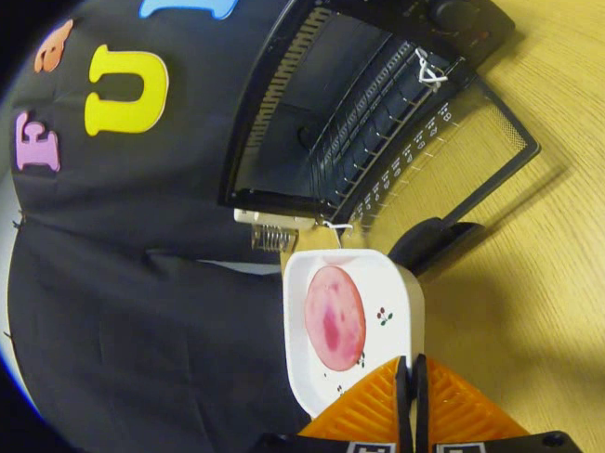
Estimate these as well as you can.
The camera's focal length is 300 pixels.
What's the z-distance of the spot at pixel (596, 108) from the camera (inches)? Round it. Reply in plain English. The depth of the spot at pixel (596, 108) is 4 inches.
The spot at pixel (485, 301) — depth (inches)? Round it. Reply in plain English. In camera coordinates, the spot at pixel (485, 301) has a depth of 7 inches.
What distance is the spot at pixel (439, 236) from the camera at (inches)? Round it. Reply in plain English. From the lens, the spot at pixel (439, 236) is about 8 inches away.
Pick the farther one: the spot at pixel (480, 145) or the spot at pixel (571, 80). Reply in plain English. Between the spot at pixel (571, 80) and the spot at pixel (480, 145), the one that lies farther from the camera is the spot at pixel (480, 145).
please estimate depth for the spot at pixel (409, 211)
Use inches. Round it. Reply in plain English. The distance from the camera to the spot at pixel (409, 211) is 11 inches.
